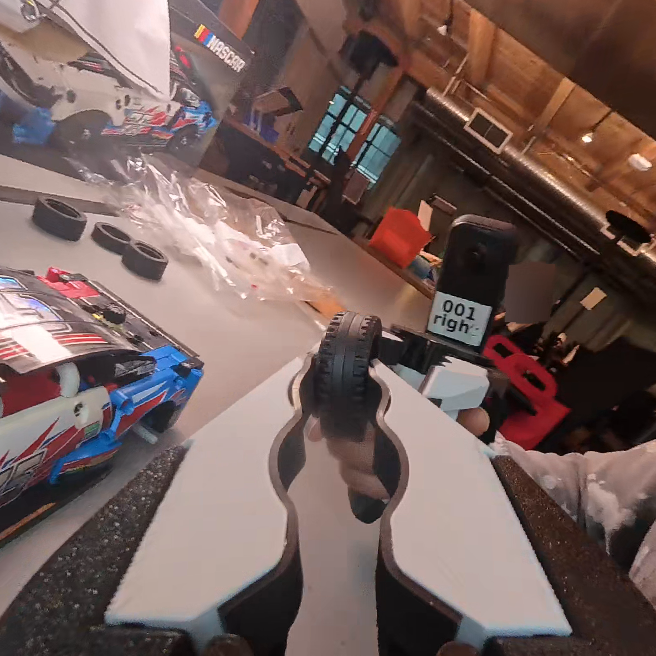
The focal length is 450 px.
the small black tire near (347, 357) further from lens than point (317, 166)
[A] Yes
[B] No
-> B
